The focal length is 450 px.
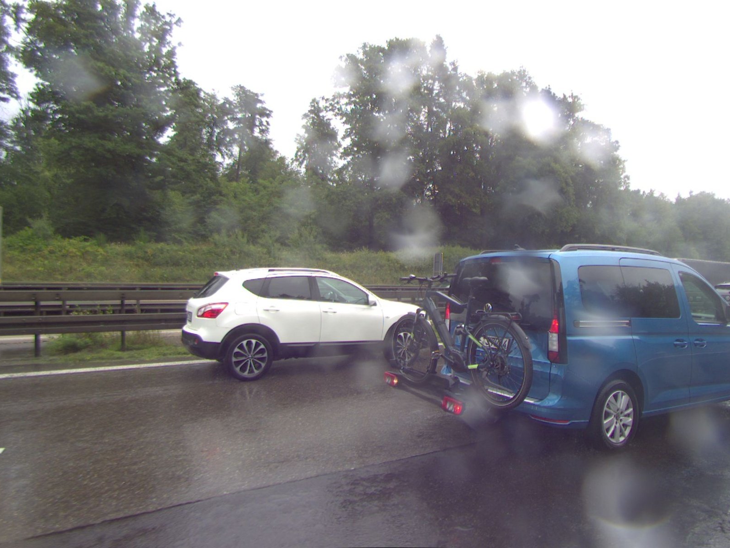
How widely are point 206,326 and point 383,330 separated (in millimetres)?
3021

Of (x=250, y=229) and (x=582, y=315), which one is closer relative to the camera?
(x=582, y=315)

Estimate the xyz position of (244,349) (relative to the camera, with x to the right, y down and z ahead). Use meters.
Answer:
(-1.72, 1.03, 6.57)

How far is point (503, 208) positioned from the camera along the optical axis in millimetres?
53658

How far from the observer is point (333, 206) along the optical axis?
175 feet

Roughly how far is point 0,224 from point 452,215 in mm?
52989

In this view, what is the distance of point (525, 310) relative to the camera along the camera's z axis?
3579 mm

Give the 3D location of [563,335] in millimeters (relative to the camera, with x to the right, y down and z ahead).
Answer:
(1642, 487, 3610)

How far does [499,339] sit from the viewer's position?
333 cm

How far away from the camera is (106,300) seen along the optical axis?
34.1ft

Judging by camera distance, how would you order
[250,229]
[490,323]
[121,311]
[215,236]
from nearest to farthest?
[490,323]
[121,311]
[215,236]
[250,229]

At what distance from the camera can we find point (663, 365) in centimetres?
419

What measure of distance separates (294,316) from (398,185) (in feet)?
149

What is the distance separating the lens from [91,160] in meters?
42.4

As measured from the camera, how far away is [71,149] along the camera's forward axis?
111ft

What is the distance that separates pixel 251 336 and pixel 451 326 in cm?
391

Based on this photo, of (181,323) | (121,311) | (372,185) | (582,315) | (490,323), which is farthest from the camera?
(372,185)

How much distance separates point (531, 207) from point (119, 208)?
45.5 metres

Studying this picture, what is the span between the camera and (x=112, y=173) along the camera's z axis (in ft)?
141

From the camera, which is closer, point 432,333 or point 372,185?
point 432,333

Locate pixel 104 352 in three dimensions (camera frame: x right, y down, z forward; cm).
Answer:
(-467, 136, 840)

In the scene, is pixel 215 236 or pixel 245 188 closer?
pixel 215 236

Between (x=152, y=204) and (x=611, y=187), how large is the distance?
221 ft
